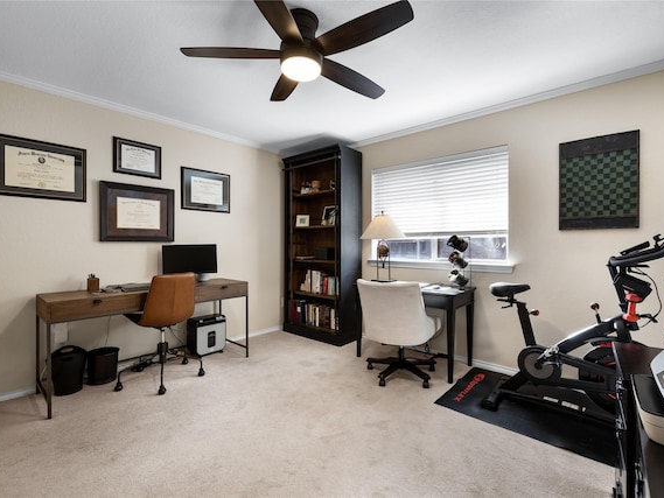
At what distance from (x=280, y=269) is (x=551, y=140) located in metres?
3.32

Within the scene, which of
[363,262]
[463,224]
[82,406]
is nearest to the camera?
[82,406]

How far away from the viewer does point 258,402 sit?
7.66ft

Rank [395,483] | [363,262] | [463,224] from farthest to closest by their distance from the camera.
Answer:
1. [363,262]
2. [463,224]
3. [395,483]

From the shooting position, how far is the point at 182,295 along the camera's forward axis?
2.69 metres

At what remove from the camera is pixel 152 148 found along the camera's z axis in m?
3.16

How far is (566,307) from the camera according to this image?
8.05 feet

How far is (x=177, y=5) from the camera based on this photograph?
1697 millimetres

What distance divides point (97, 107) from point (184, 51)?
1.71 meters

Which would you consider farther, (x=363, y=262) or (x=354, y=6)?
(x=363, y=262)

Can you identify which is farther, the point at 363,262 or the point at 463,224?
the point at 363,262

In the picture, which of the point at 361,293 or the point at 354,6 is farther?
the point at 361,293

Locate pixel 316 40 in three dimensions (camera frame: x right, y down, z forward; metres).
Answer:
(-0.08, -1.11, 1.67)

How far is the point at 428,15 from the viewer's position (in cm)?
172

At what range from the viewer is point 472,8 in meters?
1.66

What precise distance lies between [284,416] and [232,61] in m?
2.46

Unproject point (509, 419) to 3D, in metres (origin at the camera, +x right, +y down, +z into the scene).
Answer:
(1.19, 1.14, 2.05)

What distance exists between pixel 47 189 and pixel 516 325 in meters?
4.10

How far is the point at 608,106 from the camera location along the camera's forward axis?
2277 mm

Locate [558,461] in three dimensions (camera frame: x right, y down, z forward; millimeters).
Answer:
(1227, 1149, 1649)

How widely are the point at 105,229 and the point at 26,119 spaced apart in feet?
3.18

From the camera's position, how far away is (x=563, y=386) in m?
2.10

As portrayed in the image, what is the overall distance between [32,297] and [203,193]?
1691mm
